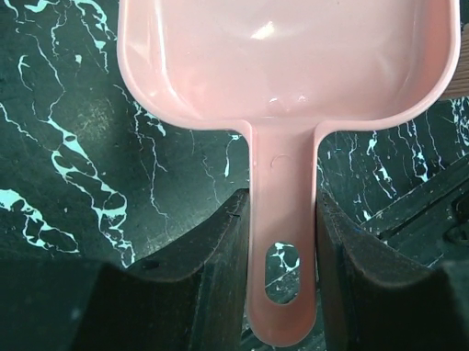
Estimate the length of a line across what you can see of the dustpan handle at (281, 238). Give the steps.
Actual size ≈ 7.9 cm
Edge pixels: (280, 345), (283, 126)
Apparent size = √((283 - 280)² + (345 - 126)²) = 219 px
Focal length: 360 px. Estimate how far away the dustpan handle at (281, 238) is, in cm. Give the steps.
Depth = focal length · actual size / apparent size = 360 · 7.9 / 219 = 13.0 cm
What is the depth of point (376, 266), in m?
0.075
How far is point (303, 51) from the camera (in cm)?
16.6
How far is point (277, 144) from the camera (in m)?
0.135
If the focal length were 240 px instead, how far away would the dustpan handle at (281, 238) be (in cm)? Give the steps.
Depth = focal length · actual size / apparent size = 240 · 7.9 / 219 = 8.7 cm
